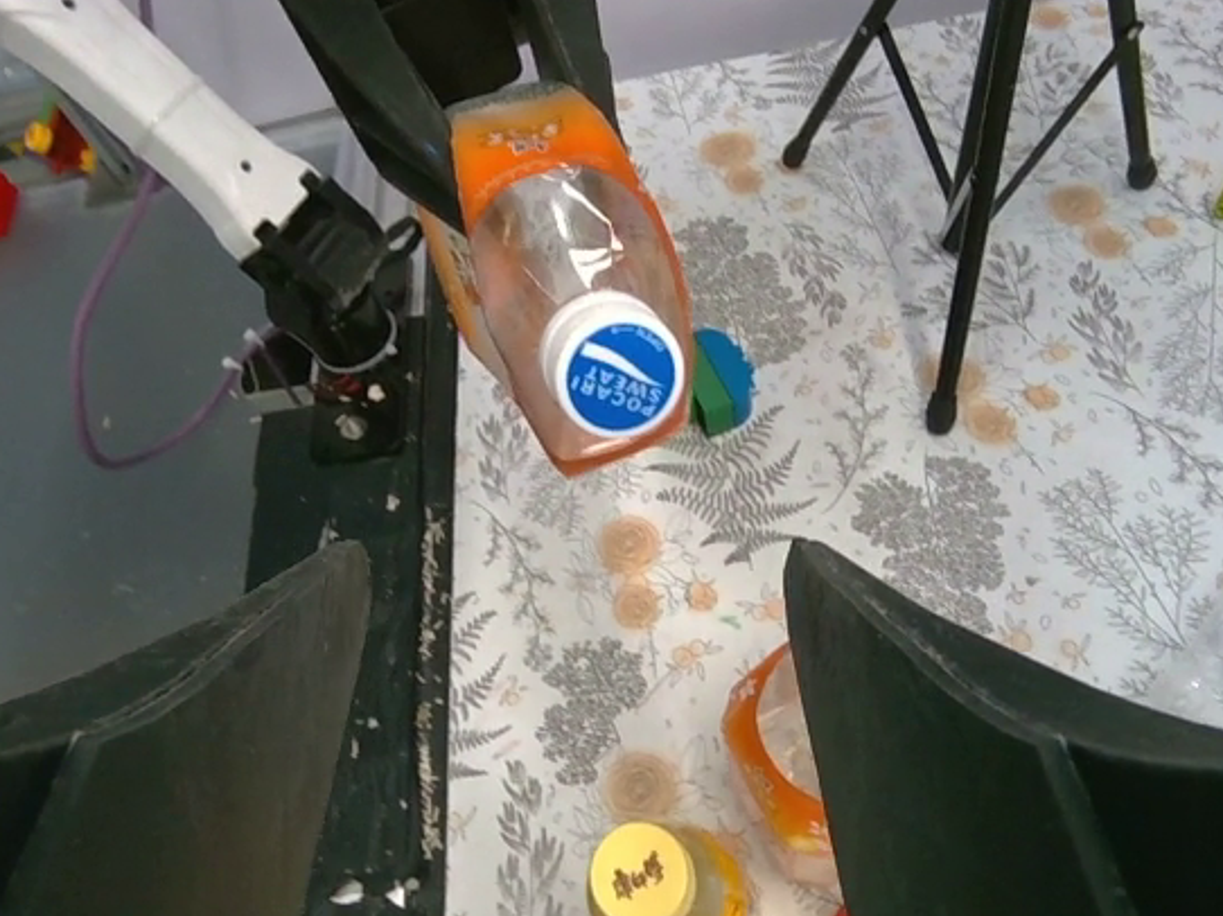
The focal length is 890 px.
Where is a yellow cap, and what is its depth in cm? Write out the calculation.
Pixel: (641, 869)
Endpoints: (590, 879), (693, 879)
Size in the image = 693 - 590 = 103 px
Actual size ≈ 3.0 cm
Distance from the camera = focal length * actual size / size in the image = 890 * 3.0 / 103 = 25.9 cm
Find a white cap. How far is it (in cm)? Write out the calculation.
Pixel: (612, 357)
Endpoints: (566, 302), (658, 425)
Size in the image = sqrt((658 - 566)^2 + (425 - 302)^2) = 154 px
Actual size ≈ 3.5 cm
Distance from the camera = focal length * actual size / size in the image = 890 * 3.5 / 154 = 20.2 cm
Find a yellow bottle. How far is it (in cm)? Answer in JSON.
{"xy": [671, 908], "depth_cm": 25.0}
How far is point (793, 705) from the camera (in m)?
0.334
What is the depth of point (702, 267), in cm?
66.8
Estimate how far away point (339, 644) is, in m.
0.131
